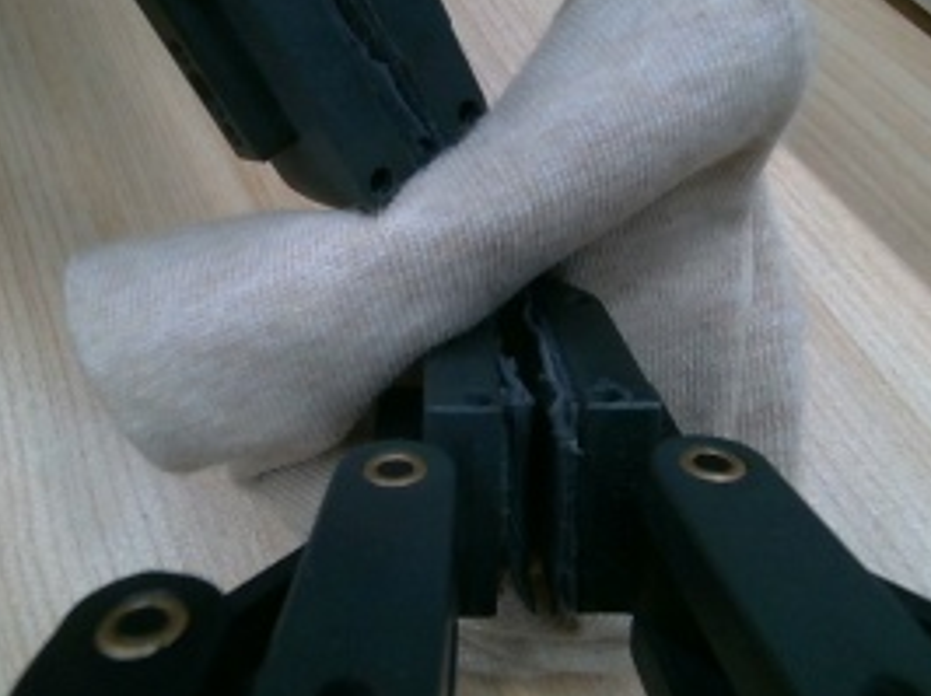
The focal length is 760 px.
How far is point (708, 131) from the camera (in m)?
0.08
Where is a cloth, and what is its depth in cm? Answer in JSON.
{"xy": [253, 320], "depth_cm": 7.4}
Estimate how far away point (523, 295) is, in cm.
8.4
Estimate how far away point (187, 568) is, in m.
0.11
